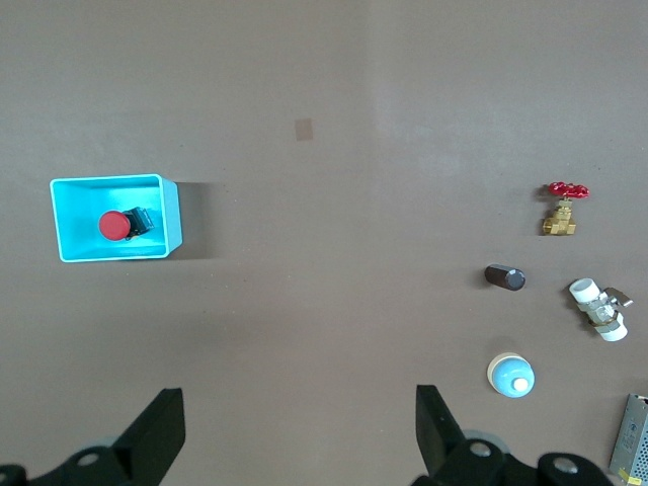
How far does the red button sit to either side of the jaws?
(A) 10.3 inches to the right (B) 10.3 inches to the left
=> (B)
up or down, tool frame, gripper line to the red button, how far
(A) 2.5 inches up (B) 2.5 inches down
=> (A)
Distance from the jaw tips to the red button along the approach axis?
(A) 27.1 inches (B) 13.4 inches
=> (B)
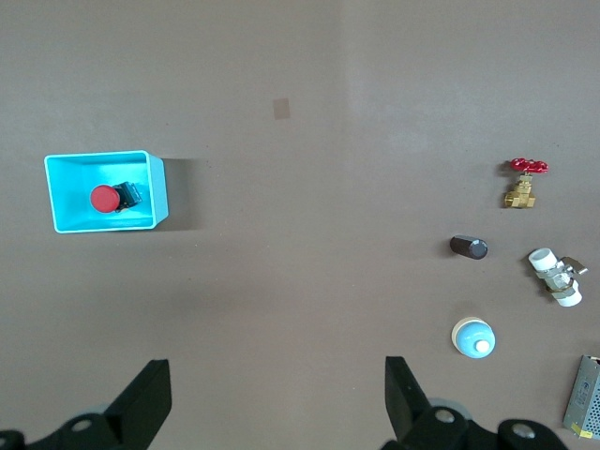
How far does the red button sit to either side of the jaws?
(A) 10.3 inches to the right (B) 10.3 inches to the left
=> (B)
up or down, tool frame, gripper line to the red button, how far
(A) 3.0 inches down (B) 3.0 inches up
=> (B)
Distance from the jaw tips to the red button along the approach axis?
(A) 49.0 inches (B) 25.5 inches (C) 13.3 inches (D) 6.9 inches
=> (C)
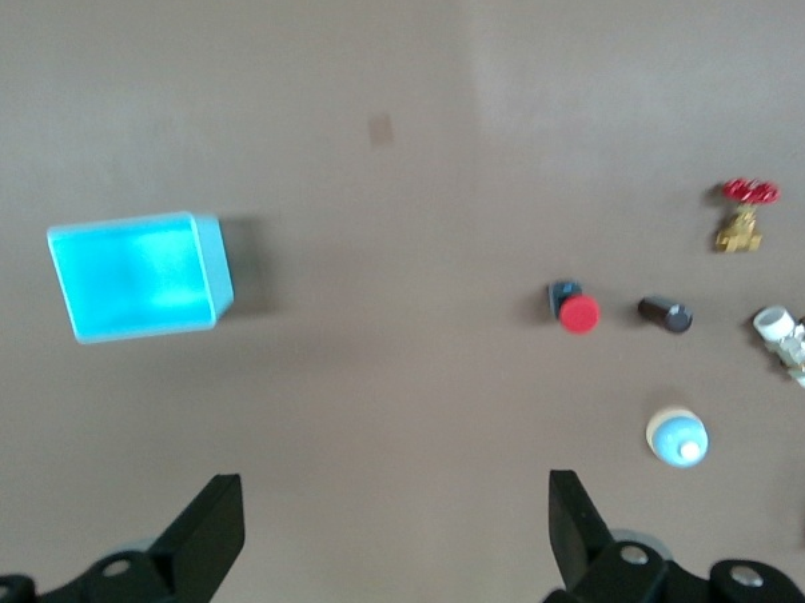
How far does the red button sit to either side of the jaws?
(A) 6.0 inches to the left (B) 6.0 inches to the right
=> (B)
up or down, tool frame, gripper line to the red button, how far
=> 0.5 inches up
Distance from the jaw tips to the red button along the approach axis?
(A) 13.3 inches (B) 8.9 inches (C) 19.8 inches (D) 5.9 inches
=> (A)
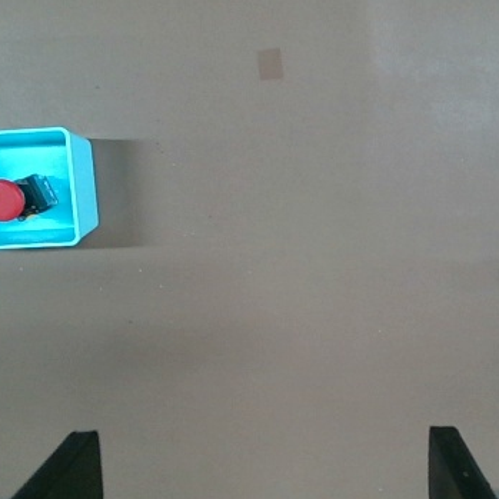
How far does the red button sit to either side of the jaws?
(A) 10.3 inches to the right (B) 10.3 inches to the left
=> (B)
up or down, tool frame, gripper line to the red button, how far
(A) 2.6 inches down (B) 2.6 inches up
=> (B)
Distance from the jaw tips to the red button along the approach axis?
(A) 5.3 inches (B) 13.4 inches (C) 3.3 inches (D) 8.4 inches
=> (B)
